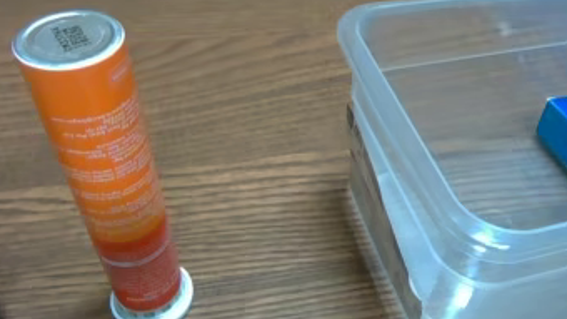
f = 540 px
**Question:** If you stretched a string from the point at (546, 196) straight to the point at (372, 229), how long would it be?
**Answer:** 10.7 cm

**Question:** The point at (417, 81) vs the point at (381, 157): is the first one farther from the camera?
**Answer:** yes

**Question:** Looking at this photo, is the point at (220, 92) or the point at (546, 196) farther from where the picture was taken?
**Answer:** the point at (220, 92)

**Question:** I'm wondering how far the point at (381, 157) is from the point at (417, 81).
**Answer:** 6.9 cm

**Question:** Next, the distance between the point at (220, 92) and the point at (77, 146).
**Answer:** 19.0 cm

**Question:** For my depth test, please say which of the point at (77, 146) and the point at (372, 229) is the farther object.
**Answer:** the point at (372, 229)

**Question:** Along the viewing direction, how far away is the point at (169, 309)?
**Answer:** 23.4 cm

